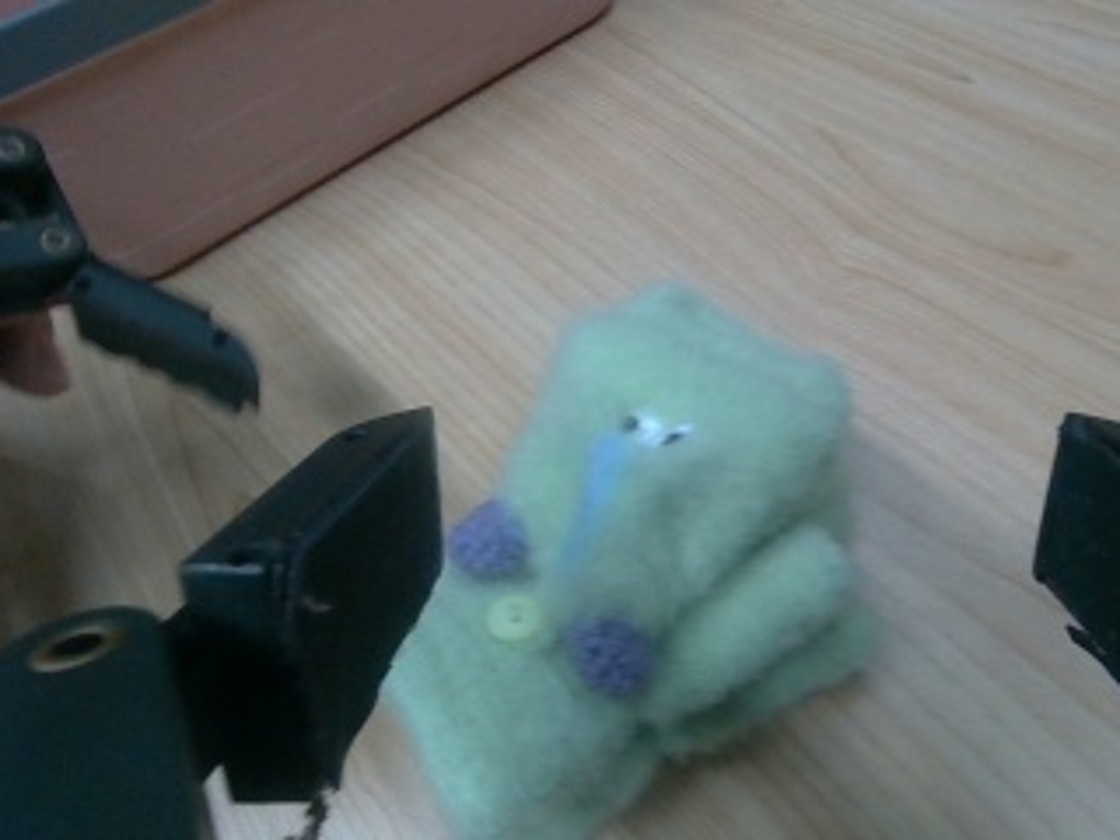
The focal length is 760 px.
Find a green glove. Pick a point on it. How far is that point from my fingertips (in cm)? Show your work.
Where the fingertips would meet: pixel (724, 463), depth ≈ 11.2 cm
Green glove: pixel (677, 561), depth ≈ 14.7 cm
Ahead = object depth - fingertip depth = 14.7 - 11.2 = 3.5 cm
Right of the fingertips ≈ -0.6 cm
Down from the fingertips ≈ 2.1 cm
Total distance = sqrt(ahead^2 + right^2 + down^2) = sqrt(3.5^2 + (-0.6)^2 + 2.1^2) = 4.1 cm
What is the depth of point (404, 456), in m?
0.085
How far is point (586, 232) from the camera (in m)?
0.259
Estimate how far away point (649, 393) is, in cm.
15.6
